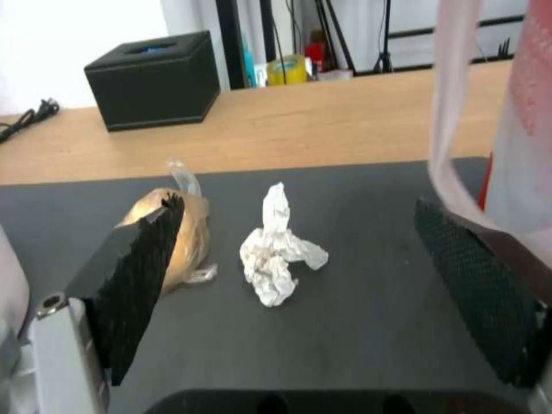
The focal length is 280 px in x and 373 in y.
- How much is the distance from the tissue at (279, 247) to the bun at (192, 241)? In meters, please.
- My estimate is 0.082m.
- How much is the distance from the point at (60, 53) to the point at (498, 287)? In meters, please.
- My estimate is 0.829m.
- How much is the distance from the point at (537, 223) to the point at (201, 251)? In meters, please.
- My estimate is 0.242m.
